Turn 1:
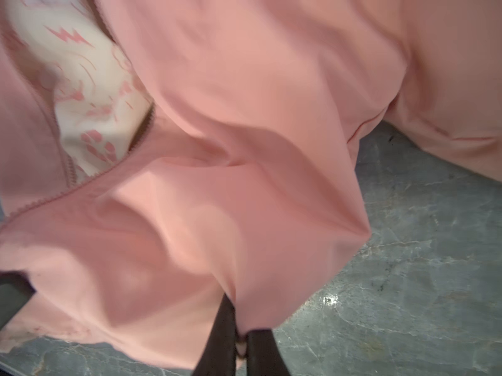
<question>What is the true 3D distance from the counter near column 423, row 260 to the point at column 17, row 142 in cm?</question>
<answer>37.4 cm</answer>
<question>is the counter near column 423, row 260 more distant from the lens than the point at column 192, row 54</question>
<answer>Yes</answer>
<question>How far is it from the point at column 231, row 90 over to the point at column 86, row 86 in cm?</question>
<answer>14.7 cm</answer>
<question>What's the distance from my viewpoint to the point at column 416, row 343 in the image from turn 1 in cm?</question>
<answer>18.5 cm</answer>
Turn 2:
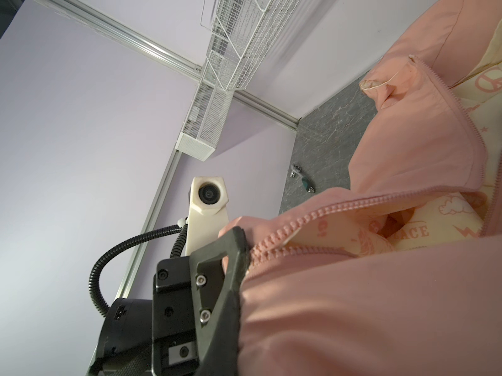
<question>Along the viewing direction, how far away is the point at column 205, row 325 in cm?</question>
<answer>12.2 cm</answer>
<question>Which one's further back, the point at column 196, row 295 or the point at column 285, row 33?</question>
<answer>The point at column 285, row 33</answer>
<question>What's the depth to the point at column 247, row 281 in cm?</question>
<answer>9.1 cm</answer>
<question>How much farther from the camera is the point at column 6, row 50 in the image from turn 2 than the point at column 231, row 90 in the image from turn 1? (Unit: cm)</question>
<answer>39.7 cm</answer>
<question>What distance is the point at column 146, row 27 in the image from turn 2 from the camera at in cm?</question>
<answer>60.7 cm</answer>
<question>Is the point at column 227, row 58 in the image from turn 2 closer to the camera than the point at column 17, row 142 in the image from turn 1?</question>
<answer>No</answer>
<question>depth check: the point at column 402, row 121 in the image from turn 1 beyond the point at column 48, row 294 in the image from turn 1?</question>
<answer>Yes</answer>
